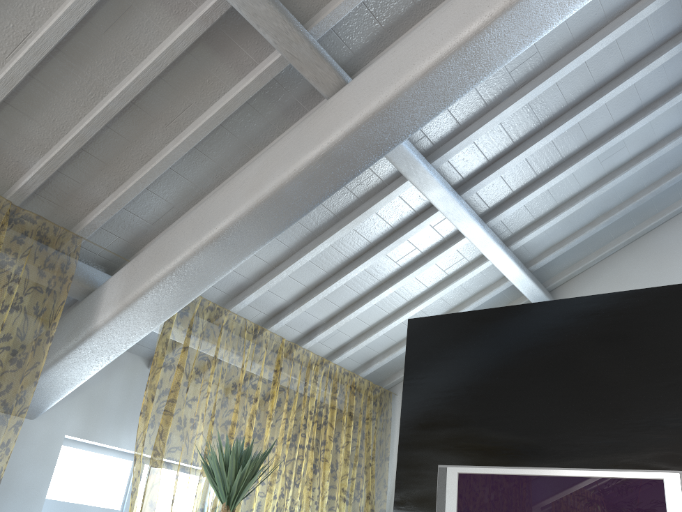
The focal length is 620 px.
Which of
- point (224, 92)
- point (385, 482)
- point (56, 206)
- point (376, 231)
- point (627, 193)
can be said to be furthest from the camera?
point (385, 482)

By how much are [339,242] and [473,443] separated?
1651 mm

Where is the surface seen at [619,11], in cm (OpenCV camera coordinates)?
(162, -142, 358)

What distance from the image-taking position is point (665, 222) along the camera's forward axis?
521cm

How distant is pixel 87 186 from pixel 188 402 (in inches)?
290

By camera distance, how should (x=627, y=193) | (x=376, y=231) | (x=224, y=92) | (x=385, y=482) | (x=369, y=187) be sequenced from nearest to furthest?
1. (x=224, y=92)
2. (x=369, y=187)
3. (x=376, y=231)
4. (x=627, y=193)
5. (x=385, y=482)

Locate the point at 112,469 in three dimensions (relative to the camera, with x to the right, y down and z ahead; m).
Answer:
(-1.71, 1.60, 4.67)

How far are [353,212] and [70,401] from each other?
2.37 metres

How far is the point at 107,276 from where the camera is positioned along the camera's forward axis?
3971 mm

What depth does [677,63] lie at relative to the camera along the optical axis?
3990mm

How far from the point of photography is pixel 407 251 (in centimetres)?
472

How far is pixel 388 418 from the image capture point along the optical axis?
44.4 feet

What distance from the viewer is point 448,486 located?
3.55m

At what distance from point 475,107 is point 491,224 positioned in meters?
1.09

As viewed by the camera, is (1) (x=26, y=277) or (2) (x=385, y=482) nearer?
(1) (x=26, y=277)

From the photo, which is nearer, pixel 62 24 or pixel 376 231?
pixel 62 24

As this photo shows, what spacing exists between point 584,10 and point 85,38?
2690 millimetres

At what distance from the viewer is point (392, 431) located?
5919mm

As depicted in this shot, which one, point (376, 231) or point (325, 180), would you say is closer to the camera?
point (325, 180)

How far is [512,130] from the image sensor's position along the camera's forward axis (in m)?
4.06

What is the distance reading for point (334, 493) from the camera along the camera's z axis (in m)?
12.0

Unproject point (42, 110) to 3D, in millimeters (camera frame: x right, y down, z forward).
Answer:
(-1514, -737, 3143)

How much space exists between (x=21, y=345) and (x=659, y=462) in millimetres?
8274
